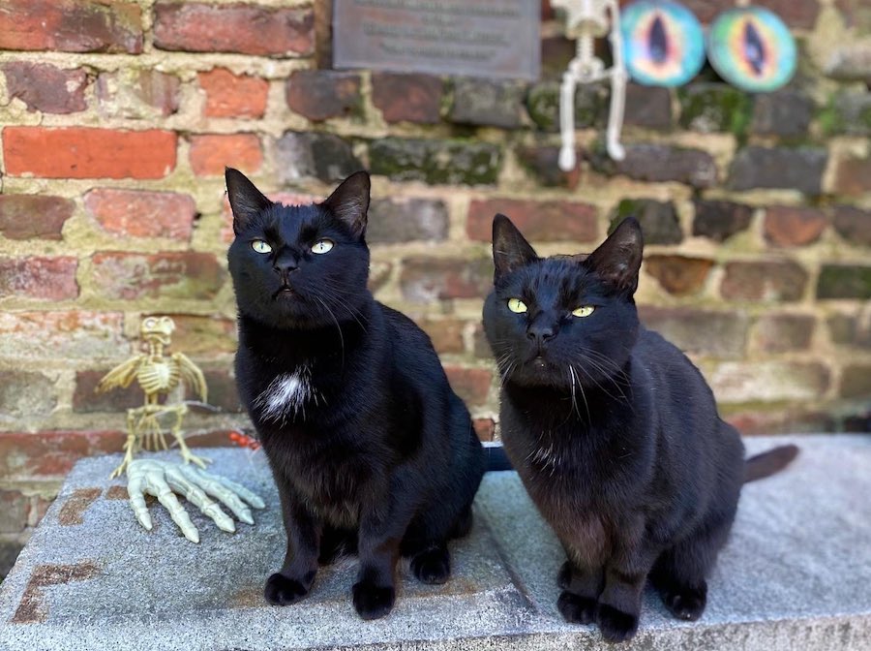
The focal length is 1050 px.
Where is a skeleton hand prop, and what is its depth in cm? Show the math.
Pixel: (192, 490)
Edge pixels: (128, 481), (262, 508)
Apparent span = √((262 − 128)² + (508 − 481)²) = 137 px
Real span ≈ 16.3 cm
Distance = focal length × real span ÷ apparent span = 1050 × 16.3 ÷ 137 = 124.9 cm
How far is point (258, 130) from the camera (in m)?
1.44
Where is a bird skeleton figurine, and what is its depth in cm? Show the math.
Pixel: (156, 390)
Edge pixels: (154, 449), (158, 317)
Apparent span = √((158 − 154)² + (449 − 317)²) = 132 px
Real span ≈ 16.5 cm
Distance = focal length × real span ÷ apparent span = 1050 × 16.5 ÷ 132 = 131.2 cm
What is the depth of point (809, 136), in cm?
157.6
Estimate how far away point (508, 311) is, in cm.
105.1
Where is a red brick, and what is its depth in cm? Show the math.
Pixel: (157, 275)
Edge pixels: (91, 273), (225, 276)
Apparent span = √((225 − 91)² + (276 − 273)²) = 134 px
Real span ≈ 18.4 cm
Distance = focal length × real span ÷ apparent span = 1050 × 18.4 ÷ 134 = 144.2 cm
